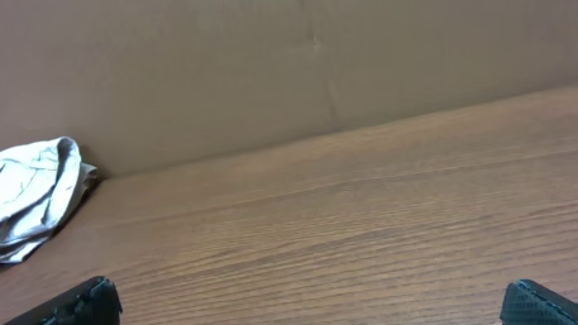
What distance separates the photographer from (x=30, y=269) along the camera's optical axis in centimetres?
56.6

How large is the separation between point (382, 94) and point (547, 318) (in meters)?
0.554

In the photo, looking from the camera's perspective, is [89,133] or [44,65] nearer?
[44,65]

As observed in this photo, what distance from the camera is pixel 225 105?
2.180 feet

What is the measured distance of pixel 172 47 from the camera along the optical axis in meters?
0.627

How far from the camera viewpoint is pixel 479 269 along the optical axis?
0.319 m

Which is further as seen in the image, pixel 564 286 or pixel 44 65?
pixel 44 65

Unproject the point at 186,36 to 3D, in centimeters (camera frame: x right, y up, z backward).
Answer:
(-15.2, 18.9, -61.4)

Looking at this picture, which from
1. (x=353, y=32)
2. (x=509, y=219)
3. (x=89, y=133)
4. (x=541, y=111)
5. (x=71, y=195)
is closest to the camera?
(x=509, y=219)

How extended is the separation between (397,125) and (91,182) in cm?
55.4

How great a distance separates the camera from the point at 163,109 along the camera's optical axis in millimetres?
689

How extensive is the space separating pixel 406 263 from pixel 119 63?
538mm

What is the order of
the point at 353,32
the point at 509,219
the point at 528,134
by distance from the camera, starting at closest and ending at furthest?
the point at 509,219 → the point at 528,134 → the point at 353,32

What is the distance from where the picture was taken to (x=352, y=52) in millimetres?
583

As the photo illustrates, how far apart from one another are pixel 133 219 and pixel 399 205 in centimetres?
38.3

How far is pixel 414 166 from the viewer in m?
0.488

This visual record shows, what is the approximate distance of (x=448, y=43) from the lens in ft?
1.808

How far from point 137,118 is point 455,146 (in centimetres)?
51.2

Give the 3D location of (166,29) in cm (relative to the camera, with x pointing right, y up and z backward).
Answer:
(-18.2, 19.8, -61.4)

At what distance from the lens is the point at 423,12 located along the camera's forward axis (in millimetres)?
536

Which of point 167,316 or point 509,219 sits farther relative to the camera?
point 167,316

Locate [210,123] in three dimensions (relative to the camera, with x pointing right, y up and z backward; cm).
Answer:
(-12.9, 6.6, -68.7)

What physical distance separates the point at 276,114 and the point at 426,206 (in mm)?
317
